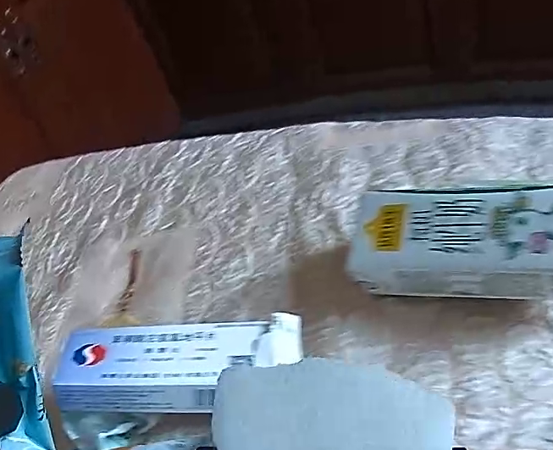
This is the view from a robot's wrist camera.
Q1. Looking at this photo, is the spot at (x=397, y=297) or the spot at (x=107, y=197) farther from where the picture was taken?
A: the spot at (x=397, y=297)
B: the spot at (x=107, y=197)
A1. B

Q2. Tell me the depth offset from the spot at (x=89, y=428) to the spot at (x=264, y=106).
A: 47.8 inches
B: 88.0 inches
A2. A

Q3. Any idea how far the spot at (x=248, y=96) is from the spot at (x=521, y=276)?
A: 99.1 inches
B: 13.5 inches
C: 26.2 inches
D: 51.0 inches
A3. D

Q4. Which is closest to the camera between the spot at (x=182, y=350) and the spot at (x=248, y=96)?
A: the spot at (x=182, y=350)
B: the spot at (x=248, y=96)
A4. A

Q5. If I drew a straight line from the spot at (x=264, y=106) to the spot at (x=107, y=197), how long would it be?
A: 41.4 inches
B: 28.8 inches
A5. A

Q6. How far does the camera sit from the spot at (x=521, y=276)?
A: 16.3 inches
B: 8.5 inches
A6. B

